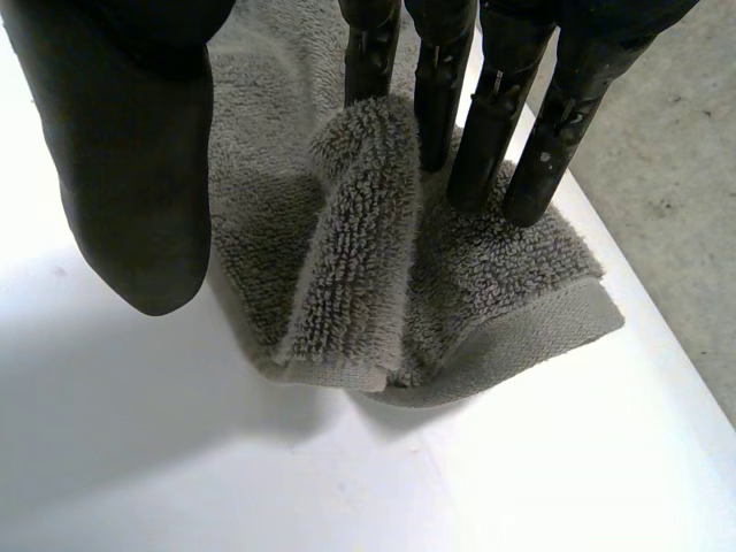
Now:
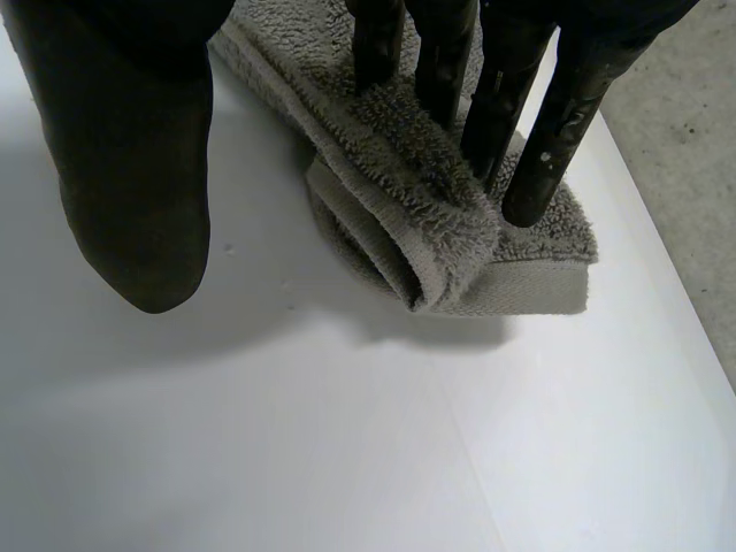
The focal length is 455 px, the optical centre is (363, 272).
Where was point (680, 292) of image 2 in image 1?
[680, 357]
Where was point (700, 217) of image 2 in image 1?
[689, 284]
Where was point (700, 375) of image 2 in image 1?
[711, 442]
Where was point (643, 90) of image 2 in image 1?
[619, 171]
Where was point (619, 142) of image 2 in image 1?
[604, 217]
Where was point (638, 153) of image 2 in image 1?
[623, 227]
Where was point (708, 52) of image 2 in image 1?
[672, 137]
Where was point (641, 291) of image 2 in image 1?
[640, 367]
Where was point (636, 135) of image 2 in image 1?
[619, 210]
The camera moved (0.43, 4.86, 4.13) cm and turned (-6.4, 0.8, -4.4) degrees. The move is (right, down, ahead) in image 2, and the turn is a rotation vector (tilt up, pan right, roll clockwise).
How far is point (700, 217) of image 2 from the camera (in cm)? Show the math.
In image 1: (689, 284)
Lens distortion: small
Without the rotation = (689, 284) rotated by (6.4, -0.8, 4.4) degrees = (680, 258)
Parallax in y = 258 − 217 = 41 px
Pixels from centre = 258 − 272 = -14 px
Depth = (focal length × move down − pixels from centre × move ahead) / parallax = (455 × 4.86 − (-14) × 4.13) / 41 = (2211.3 − (-57.82)) / 41 = 2269.12 / 41 = 55.3 cm
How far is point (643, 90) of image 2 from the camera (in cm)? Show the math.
In image 1: (619, 171)
Lens distortion: small
Without the rotation = (619, 171) rotated by (6.4, -0.8, 4.4) degrees = (627, 138)
Parallax in y = 138 − 90 = 48 px
Pixels from centre = 138 − 272 = -134 px
Depth = (focal length × move down − pixels from centre × move ahead) / parallax = (455 × 4.86 − (-134) × 4.13) / 48 = (2211.3 − (-553.42)) / 48 = 2764.72 / 48 = 57.6 cm
